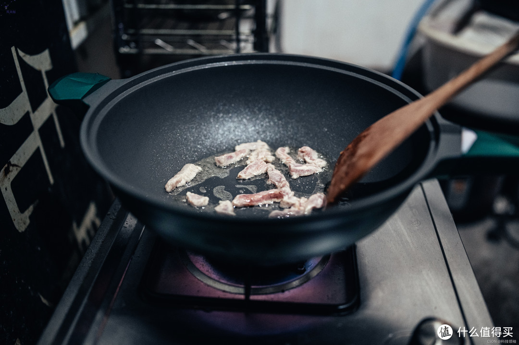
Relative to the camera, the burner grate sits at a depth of 0.416 metres.
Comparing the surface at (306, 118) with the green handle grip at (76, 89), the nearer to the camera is the green handle grip at (76, 89).
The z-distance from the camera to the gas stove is 0.408 metres.
